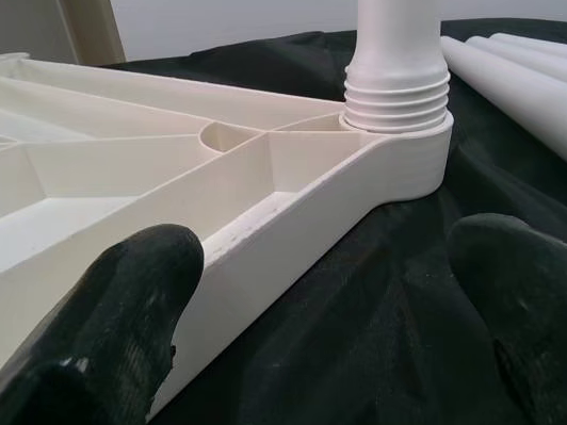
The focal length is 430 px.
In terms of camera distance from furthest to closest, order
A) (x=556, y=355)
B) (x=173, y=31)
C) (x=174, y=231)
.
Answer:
(x=173, y=31)
(x=174, y=231)
(x=556, y=355)

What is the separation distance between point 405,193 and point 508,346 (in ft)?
0.410

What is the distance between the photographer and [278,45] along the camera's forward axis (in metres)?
0.472

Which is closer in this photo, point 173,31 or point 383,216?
point 383,216

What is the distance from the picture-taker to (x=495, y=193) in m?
0.193

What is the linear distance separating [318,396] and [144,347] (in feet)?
0.208

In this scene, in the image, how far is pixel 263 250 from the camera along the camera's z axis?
0.444 ft

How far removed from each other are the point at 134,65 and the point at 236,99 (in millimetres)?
312

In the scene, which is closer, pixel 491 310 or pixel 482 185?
pixel 491 310

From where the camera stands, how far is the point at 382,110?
0.599 feet

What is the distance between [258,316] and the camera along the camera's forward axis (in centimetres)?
14.1

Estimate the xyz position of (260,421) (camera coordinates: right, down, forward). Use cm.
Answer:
(-0.6, 5.3, 11.3)

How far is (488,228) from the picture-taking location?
0.085 meters

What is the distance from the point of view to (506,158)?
0.231m

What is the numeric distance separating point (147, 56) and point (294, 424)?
0.483m

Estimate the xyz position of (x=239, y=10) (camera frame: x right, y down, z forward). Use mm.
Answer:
(-49, -226, 472)

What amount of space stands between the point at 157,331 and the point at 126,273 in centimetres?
1.1

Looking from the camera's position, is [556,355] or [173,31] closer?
[556,355]

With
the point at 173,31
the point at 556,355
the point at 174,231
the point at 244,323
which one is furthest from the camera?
the point at 173,31

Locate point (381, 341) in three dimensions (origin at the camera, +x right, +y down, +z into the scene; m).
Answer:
(0.029, 0.039, 0.130)

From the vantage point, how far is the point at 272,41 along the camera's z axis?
0.478m

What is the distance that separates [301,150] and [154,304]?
13.4 centimetres

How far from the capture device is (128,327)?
0.066 m
